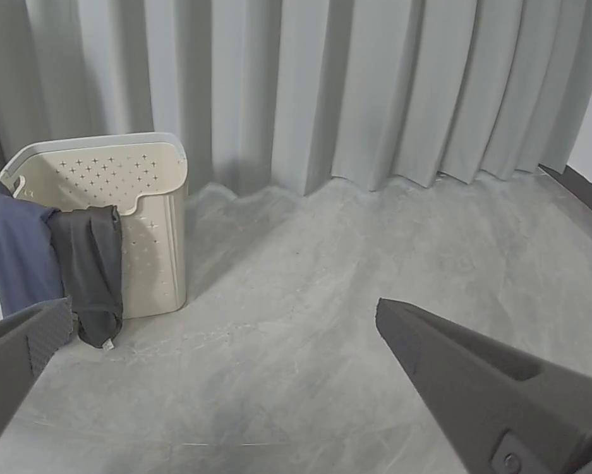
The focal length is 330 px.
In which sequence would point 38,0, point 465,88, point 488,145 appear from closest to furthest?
point 38,0, point 465,88, point 488,145

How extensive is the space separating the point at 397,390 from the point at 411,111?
844mm

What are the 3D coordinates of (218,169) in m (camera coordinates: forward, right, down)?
(1.075, -0.256, -0.222)

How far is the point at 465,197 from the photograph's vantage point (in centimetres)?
125.0

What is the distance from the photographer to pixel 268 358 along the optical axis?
708 millimetres

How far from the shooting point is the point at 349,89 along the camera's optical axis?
3.231 ft

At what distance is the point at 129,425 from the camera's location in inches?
21.52

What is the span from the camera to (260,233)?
3.263ft

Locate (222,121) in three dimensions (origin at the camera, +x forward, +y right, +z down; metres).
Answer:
(0.942, -0.220, -0.350)

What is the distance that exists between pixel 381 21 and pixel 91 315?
40.67 inches

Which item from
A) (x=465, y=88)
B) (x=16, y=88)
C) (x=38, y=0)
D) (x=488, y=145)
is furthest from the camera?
(x=488, y=145)

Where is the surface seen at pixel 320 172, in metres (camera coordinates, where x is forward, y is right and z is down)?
(1.134, 0.088, -0.216)

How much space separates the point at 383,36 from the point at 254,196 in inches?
25.95

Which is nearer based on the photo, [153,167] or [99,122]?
[153,167]

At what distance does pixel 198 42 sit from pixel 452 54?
78.6 centimetres

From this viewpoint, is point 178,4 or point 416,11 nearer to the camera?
point 178,4

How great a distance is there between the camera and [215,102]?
913 mm

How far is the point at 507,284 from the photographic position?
0.93 m

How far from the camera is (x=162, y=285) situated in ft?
2.18

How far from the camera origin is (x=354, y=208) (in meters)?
1.14

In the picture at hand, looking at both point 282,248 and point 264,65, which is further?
point 282,248

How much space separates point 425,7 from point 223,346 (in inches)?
42.56

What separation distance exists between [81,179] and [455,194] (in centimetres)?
127.6
